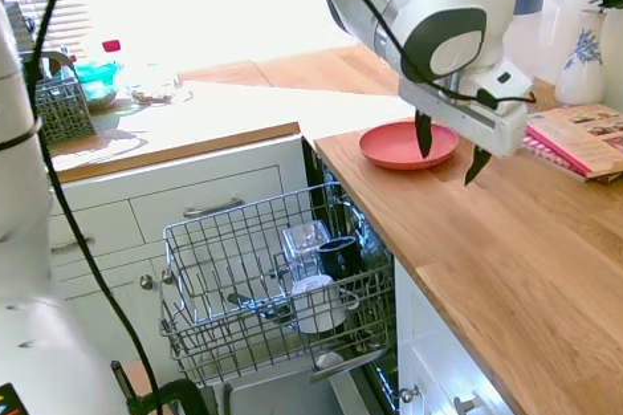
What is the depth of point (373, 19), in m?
0.544
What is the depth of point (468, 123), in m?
0.687
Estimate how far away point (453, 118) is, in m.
0.702
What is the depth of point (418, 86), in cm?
71.9
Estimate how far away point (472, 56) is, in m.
0.558
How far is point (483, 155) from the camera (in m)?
0.713
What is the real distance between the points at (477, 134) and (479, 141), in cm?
1.0
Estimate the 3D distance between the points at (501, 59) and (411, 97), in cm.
15.5
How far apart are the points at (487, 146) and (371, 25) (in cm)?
23.4
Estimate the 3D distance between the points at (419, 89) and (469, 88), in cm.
11.1
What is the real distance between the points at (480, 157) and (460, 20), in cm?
23.7
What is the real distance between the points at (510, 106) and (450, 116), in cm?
10.9
